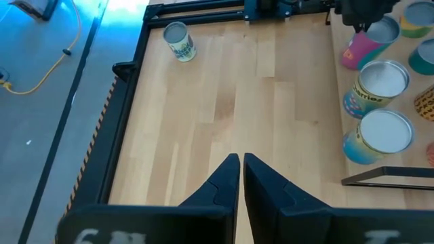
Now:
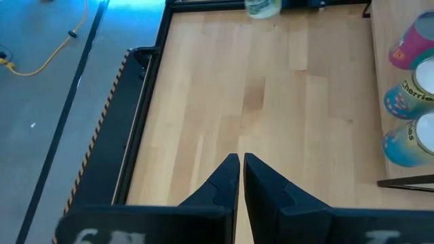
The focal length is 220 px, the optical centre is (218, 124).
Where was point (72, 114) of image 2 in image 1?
[67, 130]
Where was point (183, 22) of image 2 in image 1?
[160, 37]
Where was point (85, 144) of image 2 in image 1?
[80, 159]
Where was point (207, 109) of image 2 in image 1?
[181, 119]
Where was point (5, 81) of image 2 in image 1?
[2, 101]
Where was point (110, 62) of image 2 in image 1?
[103, 77]
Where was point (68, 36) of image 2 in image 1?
[63, 54]
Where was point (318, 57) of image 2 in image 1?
[285, 64]
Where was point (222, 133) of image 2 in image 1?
[195, 141]
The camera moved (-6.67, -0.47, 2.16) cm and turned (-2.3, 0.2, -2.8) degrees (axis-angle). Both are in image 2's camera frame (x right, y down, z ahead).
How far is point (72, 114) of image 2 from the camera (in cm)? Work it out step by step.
Match in image 1: (67, 130)
Lens distortion: small
With the camera's turn undone = (67, 130) rotated by (2.3, -0.2, 2.8) degrees = (66, 114)
Disparity in x = 66 - 72 = -6 px, too small to triangulate
Estimated depth: about 170.5 cm
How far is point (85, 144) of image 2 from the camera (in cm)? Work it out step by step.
Match in image 1: (80, 159)
Lens distortion: small
With the camera's turn undone = (80, 159) rotated by (2.3, -0.2, 2.8) degrees = (78, 143)
Disparity in x = 78 - 85 = -7 px, too small to triangulate
Estimated depth: about 158.9 cm
